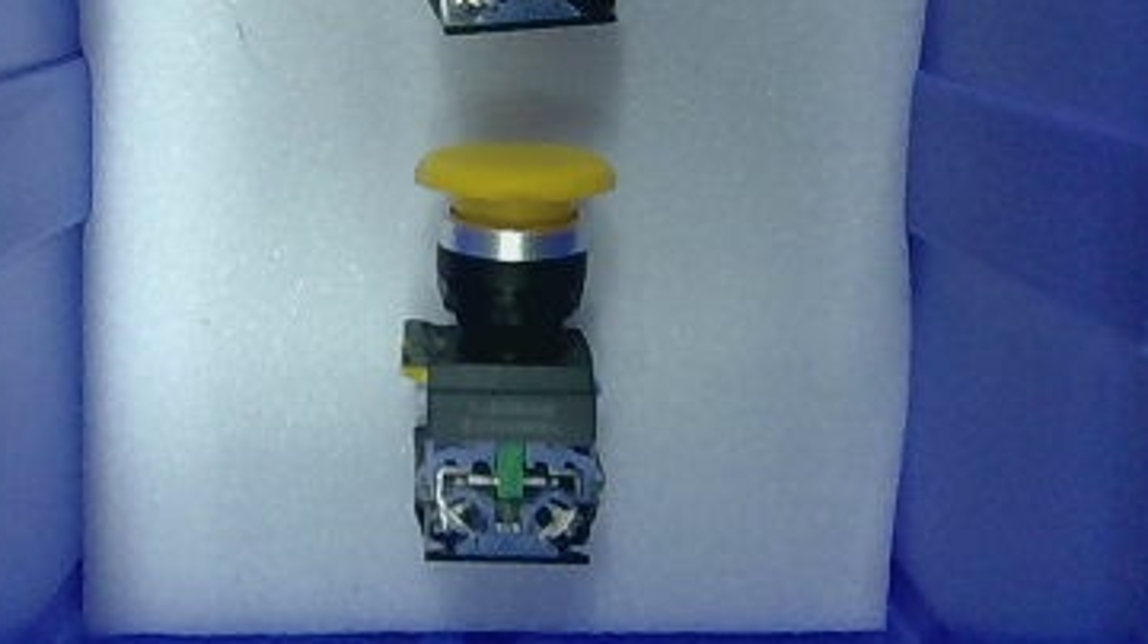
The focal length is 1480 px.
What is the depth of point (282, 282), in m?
0.307
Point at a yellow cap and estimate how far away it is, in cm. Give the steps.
Location: (511, 186)
Edge pixels: (428, 186), (613, 186)
Span in pixels = 613 - 428 = 185 px
Physical span: about 3.5 cm
Distance = focal length * physical span / span in pixels = 1480 * 3.5 / 185 = 28.0 cm
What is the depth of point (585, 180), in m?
0.278
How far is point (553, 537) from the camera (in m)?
0.285
